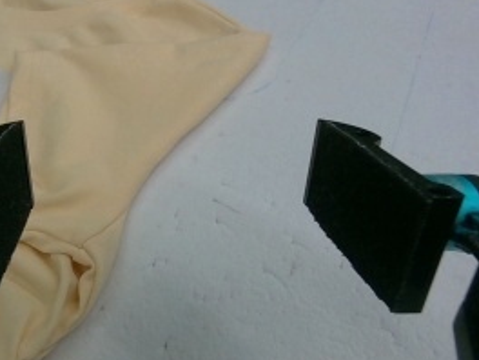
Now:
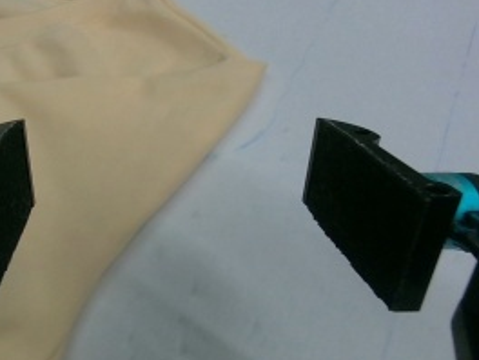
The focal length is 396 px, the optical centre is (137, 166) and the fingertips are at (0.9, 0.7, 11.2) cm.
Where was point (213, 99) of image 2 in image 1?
[230, 56]
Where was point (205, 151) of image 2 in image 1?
[226, 93]
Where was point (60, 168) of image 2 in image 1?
[113, 101]
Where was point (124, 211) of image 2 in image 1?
[166, 127]
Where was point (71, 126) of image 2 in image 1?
[120, 75]
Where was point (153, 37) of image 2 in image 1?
[181, 19]
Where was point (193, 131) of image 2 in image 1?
[216, 77]
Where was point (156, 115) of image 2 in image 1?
[187, 67]
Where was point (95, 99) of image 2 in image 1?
[138, 57]
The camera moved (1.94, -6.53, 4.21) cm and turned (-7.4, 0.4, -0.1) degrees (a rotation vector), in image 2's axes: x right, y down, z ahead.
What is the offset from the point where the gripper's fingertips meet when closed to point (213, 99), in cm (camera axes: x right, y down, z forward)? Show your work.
In image 1: (230, 56)
Lens distortion: small
Without the rotation = (230, 56) rotated by (7.4, -0.4, 0.1) degrees = (232, -1)
Shift in y = -1 − 99 = -100 px
Pixels from centre = -1 − 166 = -167 px
Depth = (focal length × move down − pixels from centre × move ahead) ÷ shift = (396 × (-6.53) − (-167) × 4.21) ÷ (-100) = (-2585.88 − (-703.07)) ÷ (-100) = -1882.81 ÷ (-100) = 18.8 cm
Right of the camera = (x − centre x) × depth ÷ focal length = (213 − 137) × 18.8 ÷ 396 = 3.6 cm
Down from the camera = (y − centre y) × depth ÷ focal length = (99 − 166) × 18.8 ÷ 396 = -3.2 cm
From the fingertips = (right, down, depth) − fingertips = (3.6, -3.2, 18.8) − (0.9, 0.7, 11.2) = (2.7, -3.9, 7.6) cm
Between the fingers? no
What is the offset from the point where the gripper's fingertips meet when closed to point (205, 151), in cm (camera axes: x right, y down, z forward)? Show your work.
In image 1: (226, 93)
Lens distortion: small
Without the rotation = (226, 93) rotated by (7.4, -0.4, 0.1) degrees = (226, 39)
Shift in y = 39 − 151 = -112 px
Pixels from centre = 39 − 166 = -127 px
Depth = (focal length × move down − pixels from centre × move ahead) ÷ shift = (396 × (-6.53) − (-127) × 4.21) ÷ (-112) = (-2585.88 − (-534.67)) ÷ (-112) = -2051.21 ÷ (-112) = 18.3 cm
Right of the camera = (x − centre x) × depth ÷ focal length = (205 − 137) × 18.3 ÷ 396 = 3.1 cm
Down from the camera = (y − centre y) × depth ÷ focal length = (151 − 166) × 18.3 ÷ 396 = -0.7 cm
From the fingertips = (right, down, depth) − fingertips = (3.1, -0.7, 18.3) − (0.9, 0.7, 11.2) = (2.2, -1.4, 7.1) cm
Between the fingers? no
